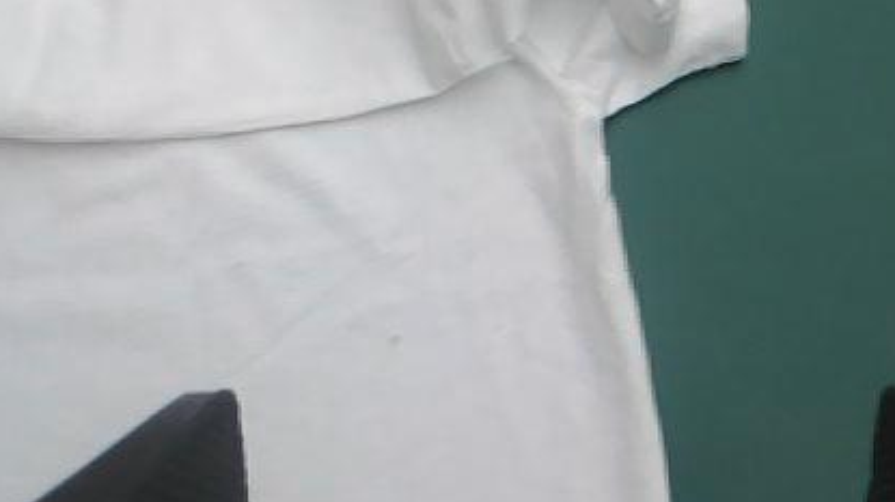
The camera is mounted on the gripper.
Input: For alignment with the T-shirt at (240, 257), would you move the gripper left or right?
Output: left
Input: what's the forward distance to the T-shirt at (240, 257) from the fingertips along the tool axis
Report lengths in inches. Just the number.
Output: 9.8
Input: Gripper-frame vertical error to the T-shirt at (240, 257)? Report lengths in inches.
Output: 3.5 down
